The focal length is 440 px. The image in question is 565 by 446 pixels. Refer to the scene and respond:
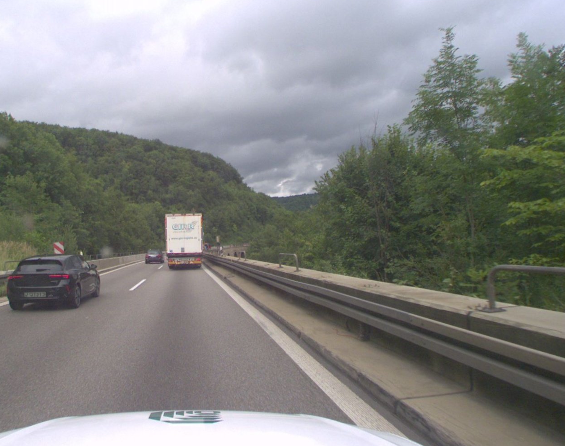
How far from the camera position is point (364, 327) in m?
6.36

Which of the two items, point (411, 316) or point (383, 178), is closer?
point (411, 316)

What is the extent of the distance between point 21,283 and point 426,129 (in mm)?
10531

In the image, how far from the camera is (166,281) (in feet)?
67.0

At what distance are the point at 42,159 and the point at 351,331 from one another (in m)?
54.0

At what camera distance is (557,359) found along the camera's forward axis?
3443 mm

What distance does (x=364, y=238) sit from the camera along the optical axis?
59.7 ft

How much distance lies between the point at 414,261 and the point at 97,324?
1092 cm

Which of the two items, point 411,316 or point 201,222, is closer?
point 411,316

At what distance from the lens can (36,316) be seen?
31.2 feet

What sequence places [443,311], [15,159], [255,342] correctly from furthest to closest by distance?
[15,159], [255,342], [443,311]

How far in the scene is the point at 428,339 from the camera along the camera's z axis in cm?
477

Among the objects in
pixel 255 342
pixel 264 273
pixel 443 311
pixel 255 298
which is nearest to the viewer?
pixel 443 311

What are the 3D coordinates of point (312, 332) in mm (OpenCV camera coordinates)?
(417, 1747, 7312)

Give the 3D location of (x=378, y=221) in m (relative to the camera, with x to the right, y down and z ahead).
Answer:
(3.28, -0.02, 17.38)

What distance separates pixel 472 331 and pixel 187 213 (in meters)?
25.8

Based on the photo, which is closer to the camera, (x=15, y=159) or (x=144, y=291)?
(x=144, y=291)

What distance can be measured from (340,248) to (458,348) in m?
17.3

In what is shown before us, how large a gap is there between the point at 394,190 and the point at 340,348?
41.0ft

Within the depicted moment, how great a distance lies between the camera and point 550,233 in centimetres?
1335

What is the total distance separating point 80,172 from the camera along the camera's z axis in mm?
67304

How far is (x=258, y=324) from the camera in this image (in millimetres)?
8783

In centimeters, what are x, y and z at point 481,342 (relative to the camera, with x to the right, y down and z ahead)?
(150, 94, 388)
